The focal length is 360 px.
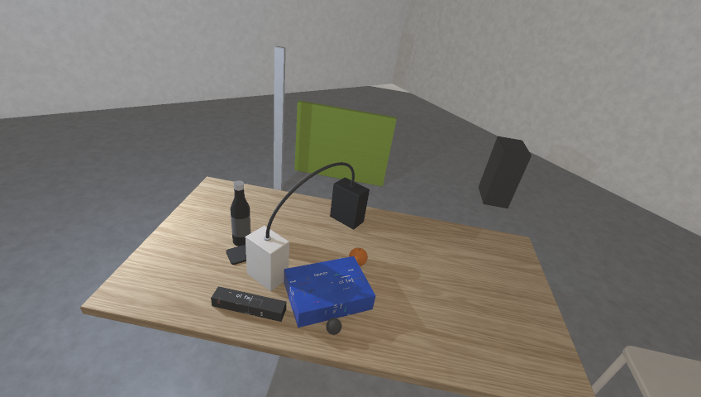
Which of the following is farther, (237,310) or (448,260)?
(448,260)

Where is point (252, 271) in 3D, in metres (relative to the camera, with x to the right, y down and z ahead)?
(-0.294, 0.219, 1.089)

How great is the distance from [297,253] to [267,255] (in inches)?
8.81

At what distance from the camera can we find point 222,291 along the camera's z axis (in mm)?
1007

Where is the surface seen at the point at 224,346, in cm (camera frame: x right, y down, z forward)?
(-58.1, 68.1, 167.7)

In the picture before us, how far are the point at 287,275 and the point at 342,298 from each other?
0.577 feet

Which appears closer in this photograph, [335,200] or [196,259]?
[196,259]

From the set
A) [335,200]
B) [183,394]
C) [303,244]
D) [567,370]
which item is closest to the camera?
[567,370]

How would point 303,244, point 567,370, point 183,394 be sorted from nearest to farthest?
point 567,370
point 303,244
point 183,394

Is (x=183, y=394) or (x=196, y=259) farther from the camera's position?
(x=183, y=394)

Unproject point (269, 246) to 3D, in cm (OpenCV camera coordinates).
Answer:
(-22.6, 13.2, 101.1)

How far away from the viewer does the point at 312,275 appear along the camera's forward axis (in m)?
1.066

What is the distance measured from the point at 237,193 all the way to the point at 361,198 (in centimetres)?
42.9

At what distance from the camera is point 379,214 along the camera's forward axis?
1461 millimetres

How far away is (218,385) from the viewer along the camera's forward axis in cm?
153.0

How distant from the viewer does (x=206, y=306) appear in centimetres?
100.2

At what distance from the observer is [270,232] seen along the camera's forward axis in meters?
1.057

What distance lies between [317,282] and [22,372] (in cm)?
138.8

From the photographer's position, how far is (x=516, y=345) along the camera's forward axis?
1.023 metres

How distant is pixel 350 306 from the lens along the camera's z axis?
39.97 inches

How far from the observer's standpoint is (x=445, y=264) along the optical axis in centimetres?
126.6

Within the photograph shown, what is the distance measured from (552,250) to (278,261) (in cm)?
227.2

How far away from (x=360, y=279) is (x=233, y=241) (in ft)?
1.487
